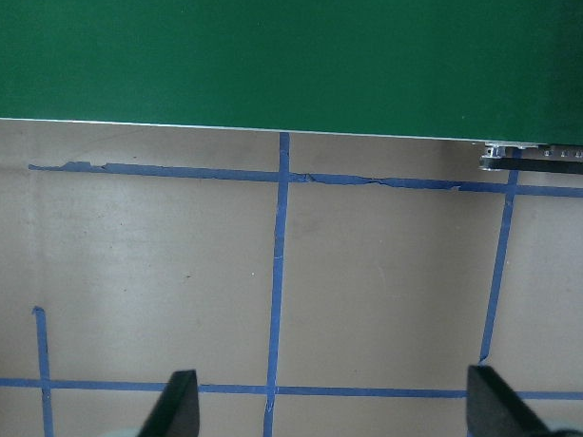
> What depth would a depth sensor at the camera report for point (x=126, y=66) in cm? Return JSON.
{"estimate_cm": 35.2}
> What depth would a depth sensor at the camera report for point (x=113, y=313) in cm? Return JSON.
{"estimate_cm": 47.7}
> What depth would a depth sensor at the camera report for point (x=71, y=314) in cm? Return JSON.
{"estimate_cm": 47.6}
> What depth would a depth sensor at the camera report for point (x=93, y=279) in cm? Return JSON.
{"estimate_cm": 46.7}
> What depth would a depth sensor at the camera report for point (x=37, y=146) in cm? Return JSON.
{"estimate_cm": 43.3}
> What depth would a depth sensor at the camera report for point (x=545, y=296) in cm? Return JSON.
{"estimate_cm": 49.2}
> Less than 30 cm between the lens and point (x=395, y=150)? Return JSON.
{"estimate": false}
